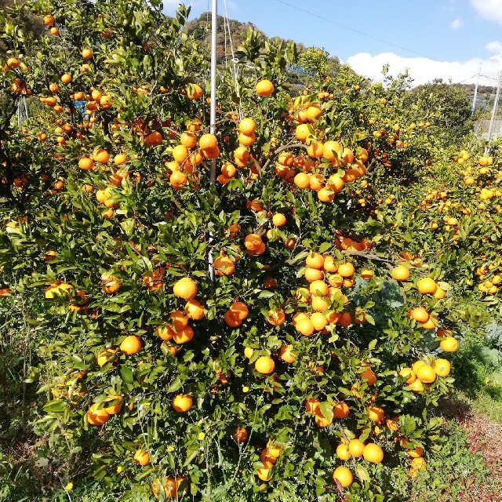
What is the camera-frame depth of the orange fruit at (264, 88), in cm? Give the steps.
Opposite edges: (255, 88), (273, 88)
Real span parallel to the image plane ≈ 10.0 cm
Apparent span = 273 − 255 = 18 px
Focal length ≈ 370 px
Distance from the camera = focal length × real span / apparent span = 370 × 10.0 / 18 = 205.6 cm
